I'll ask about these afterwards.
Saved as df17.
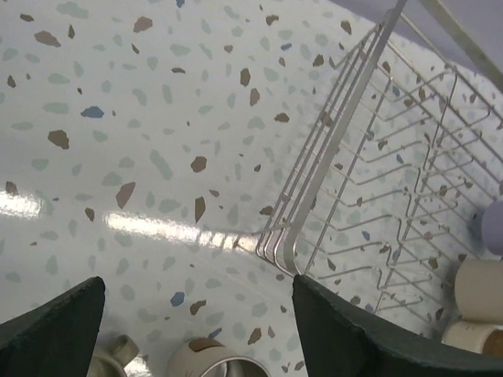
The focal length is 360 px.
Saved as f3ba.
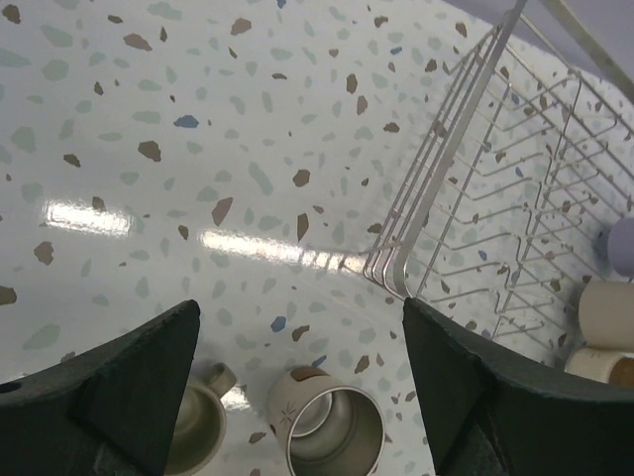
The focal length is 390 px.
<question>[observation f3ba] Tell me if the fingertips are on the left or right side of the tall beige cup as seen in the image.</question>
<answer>left</answer>
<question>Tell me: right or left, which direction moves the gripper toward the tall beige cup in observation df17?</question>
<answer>right</answer>
